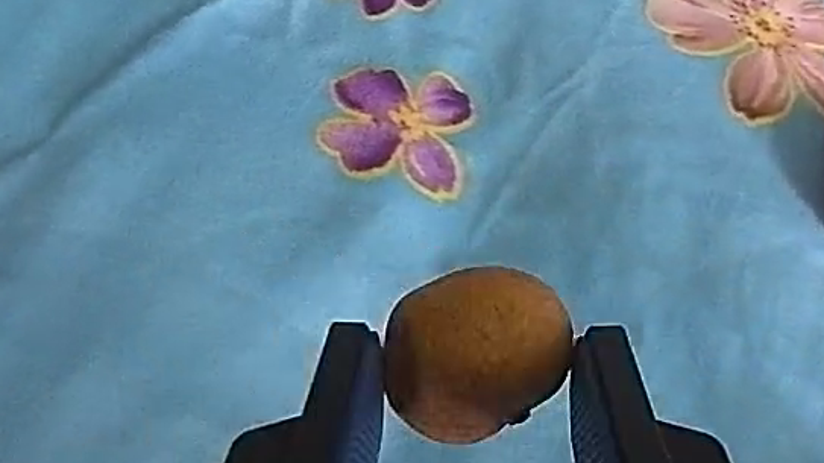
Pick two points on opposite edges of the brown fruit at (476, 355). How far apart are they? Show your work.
Actual span ≈ 2.2 cm
Edges: (438, 278), (511, 424)
Span in pixels = √((511 - 438)² + (424 - 278)²) = 163 px
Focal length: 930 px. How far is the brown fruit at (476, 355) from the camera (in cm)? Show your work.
Distance from the camera = focal length · actual span / span in pixels = 930 · 2.2 / 163 = 12.6 cm
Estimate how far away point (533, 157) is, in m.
0.25
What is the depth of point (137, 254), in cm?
20.0
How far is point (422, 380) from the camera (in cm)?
11.7
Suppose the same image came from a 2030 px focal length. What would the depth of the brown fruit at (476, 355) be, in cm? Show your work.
Distance from the camera = focal length · actual span / span in pixels = 2030 · 2.2 / 163 = 27.4 cm
